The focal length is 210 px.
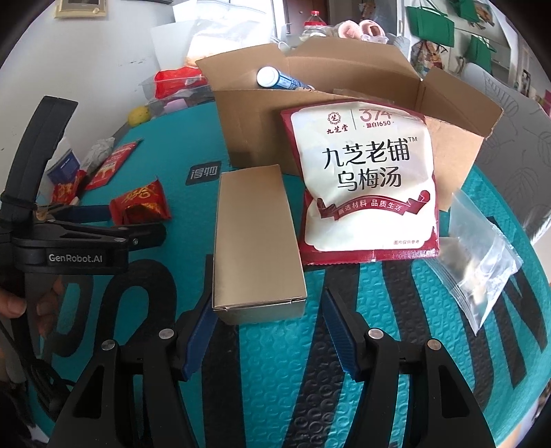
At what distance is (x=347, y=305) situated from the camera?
4.78 inches

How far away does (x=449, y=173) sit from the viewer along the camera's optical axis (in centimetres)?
12.6

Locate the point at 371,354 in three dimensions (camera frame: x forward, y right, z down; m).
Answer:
(0.063, 0.037, 0.044)

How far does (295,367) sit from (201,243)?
0.371ft

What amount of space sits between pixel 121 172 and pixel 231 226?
26.2cm

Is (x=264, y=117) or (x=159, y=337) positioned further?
(x=264, y=117)

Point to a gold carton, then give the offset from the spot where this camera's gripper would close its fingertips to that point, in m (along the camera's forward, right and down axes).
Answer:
[257,241], offset (-0.015, -0.009, -0.033)

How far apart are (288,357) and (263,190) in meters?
0.104

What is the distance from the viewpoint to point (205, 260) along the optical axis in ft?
0.497

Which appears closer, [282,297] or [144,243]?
[282,297]

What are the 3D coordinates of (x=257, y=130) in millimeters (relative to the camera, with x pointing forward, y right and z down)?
(167, -12, -90)

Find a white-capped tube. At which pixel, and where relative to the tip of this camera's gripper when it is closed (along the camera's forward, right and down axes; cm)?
[276, 79], offset (7.2, 0.4, -22.0)

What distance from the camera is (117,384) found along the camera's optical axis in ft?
0.140

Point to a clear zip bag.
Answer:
[482,262]

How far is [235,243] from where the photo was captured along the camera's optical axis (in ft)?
0.377

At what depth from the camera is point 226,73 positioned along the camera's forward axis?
0.531 ft

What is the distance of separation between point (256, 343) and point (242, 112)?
172 mm

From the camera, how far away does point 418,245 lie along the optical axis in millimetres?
111

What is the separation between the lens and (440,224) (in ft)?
0.488

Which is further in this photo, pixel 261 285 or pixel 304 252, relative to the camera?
pixel 304 252
